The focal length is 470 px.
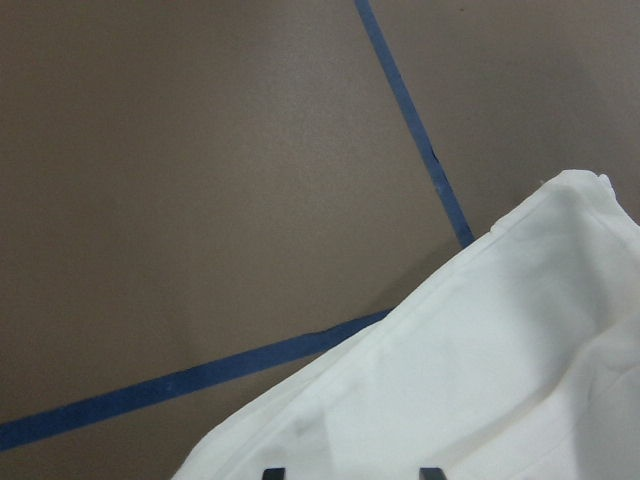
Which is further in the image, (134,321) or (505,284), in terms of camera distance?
(505,284)

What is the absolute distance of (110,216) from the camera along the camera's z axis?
0.216 metres

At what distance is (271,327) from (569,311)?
0.516 ft

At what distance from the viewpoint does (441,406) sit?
21.4 cm

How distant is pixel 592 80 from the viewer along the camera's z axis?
32.6 centimetres

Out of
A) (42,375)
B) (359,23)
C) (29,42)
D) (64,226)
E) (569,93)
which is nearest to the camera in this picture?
(42,375)

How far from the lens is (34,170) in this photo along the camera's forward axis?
215 mm

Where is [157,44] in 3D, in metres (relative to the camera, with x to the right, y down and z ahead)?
(-0.089, -0.108, 0.254)

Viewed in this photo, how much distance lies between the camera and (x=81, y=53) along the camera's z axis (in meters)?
0.241

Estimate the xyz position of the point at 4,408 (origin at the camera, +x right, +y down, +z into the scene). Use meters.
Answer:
(-0.124, 0.065, 0.181)

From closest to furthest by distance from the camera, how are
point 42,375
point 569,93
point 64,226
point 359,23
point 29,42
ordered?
point 42,375, point 64,226, point 29,42, point 359,23, point 569,93

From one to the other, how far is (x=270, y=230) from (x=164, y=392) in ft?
0.289

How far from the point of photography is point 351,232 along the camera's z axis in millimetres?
241

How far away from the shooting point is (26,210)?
0.208 metres

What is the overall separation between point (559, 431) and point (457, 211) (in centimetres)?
12.0

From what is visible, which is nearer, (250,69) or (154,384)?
(154,384)

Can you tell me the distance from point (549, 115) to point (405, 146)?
0.111 m

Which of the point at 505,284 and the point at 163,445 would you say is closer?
the point at 163,445

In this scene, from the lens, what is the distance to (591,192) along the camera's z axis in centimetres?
26.7

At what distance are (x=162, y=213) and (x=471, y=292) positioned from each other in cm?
15.9

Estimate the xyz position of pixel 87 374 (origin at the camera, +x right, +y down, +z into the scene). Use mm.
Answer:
(-96, 54, 191)

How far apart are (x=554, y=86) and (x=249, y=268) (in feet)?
0.802

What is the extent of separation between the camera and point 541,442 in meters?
0.216
